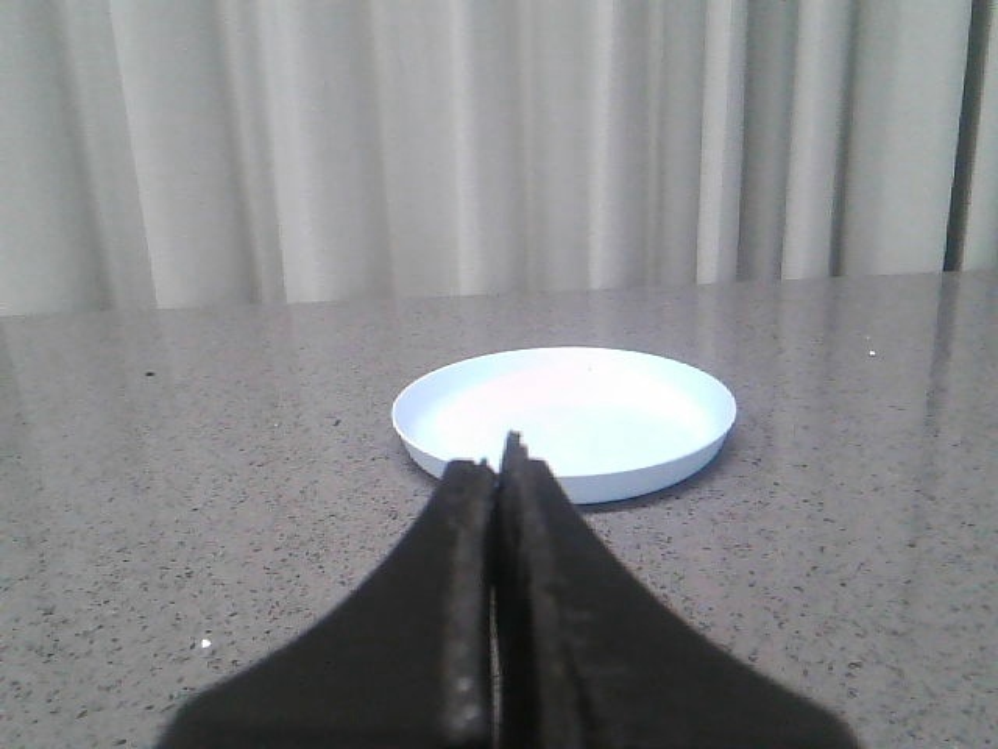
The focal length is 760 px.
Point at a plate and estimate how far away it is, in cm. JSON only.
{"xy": [565, 418], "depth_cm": 44.7}
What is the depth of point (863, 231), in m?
0.777
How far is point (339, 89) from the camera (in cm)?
71.1
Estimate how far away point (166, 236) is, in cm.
74.0
